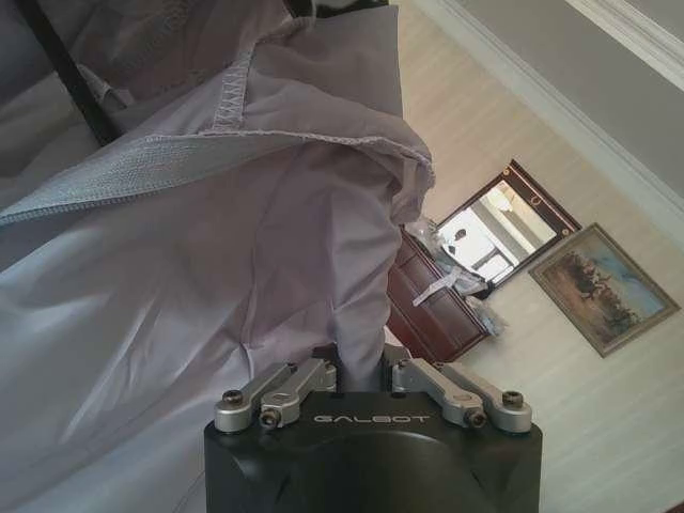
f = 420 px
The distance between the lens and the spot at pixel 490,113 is 3.6 m.
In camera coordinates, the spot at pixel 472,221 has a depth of 3.5 m.
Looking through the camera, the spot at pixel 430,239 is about 3.2 m away.
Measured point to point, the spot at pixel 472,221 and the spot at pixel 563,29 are 1.5 m apart.
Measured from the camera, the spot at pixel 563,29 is 2.7 m away.
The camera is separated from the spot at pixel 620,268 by 3.1 m.
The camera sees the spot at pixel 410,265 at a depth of 3.1 m.
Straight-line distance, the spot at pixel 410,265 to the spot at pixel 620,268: 1.6 m.
